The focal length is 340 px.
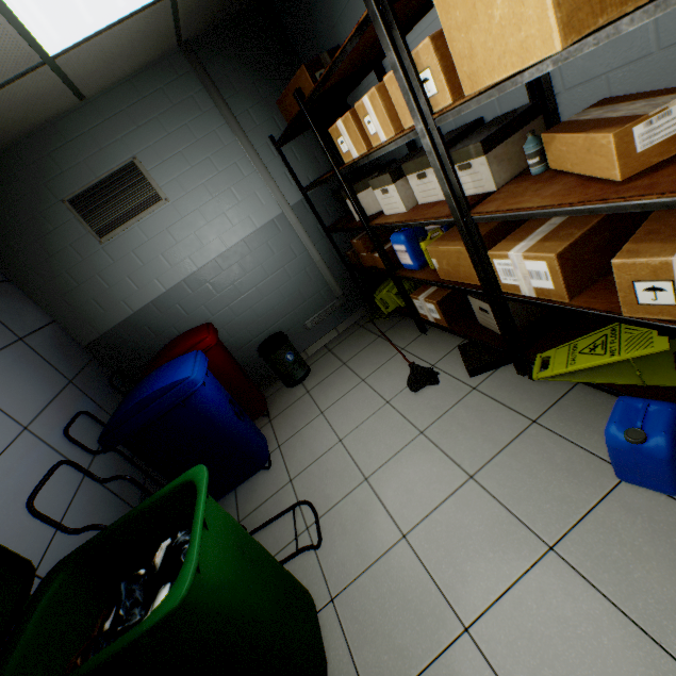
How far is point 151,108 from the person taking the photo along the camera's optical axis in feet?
10.5

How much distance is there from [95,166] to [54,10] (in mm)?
1339

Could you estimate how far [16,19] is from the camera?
1.94 metres

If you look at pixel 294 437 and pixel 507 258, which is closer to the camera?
pixel 507 258

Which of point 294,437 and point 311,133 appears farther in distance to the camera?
point 311,133

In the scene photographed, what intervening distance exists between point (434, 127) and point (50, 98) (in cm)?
312

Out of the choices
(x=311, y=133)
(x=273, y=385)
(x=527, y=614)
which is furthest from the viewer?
(x=273, y=385)

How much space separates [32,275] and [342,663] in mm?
3949

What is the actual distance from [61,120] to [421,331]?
12.4 feet

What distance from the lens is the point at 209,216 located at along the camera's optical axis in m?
3.60

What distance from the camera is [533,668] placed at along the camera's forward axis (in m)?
1.24

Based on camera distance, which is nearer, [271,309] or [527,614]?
[527,614]

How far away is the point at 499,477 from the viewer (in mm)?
1856

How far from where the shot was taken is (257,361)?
4190 mm

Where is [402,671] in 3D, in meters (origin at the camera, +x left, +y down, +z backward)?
(-0.27, 1.39, -1.43)

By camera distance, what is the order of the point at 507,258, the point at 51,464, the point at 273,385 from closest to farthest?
the point at 507,258, the point at 51,464, the point at 273,385

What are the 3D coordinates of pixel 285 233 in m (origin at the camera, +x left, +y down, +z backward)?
(0.60, -1.20, -3.92)

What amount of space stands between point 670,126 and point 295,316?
3.54m

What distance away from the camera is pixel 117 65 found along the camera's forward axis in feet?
9.35

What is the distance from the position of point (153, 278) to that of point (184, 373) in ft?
5.37

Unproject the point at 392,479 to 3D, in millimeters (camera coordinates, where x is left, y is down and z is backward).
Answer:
(-353, 919, -2215)

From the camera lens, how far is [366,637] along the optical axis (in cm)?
160

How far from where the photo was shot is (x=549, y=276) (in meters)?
1.58
